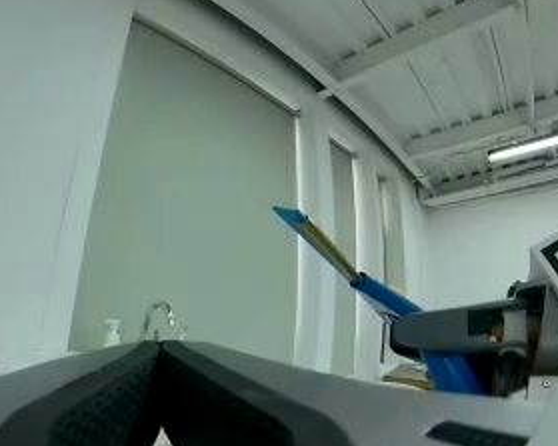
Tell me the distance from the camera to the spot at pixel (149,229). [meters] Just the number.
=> 1.22
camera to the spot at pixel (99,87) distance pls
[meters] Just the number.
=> 0.95
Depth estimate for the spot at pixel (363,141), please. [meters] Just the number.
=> 2.91
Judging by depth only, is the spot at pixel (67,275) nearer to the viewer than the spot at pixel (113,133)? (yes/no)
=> yes
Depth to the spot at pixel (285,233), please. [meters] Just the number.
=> 2.01
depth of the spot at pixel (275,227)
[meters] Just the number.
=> 1.93
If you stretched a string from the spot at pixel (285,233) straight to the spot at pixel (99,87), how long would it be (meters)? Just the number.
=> 1.40
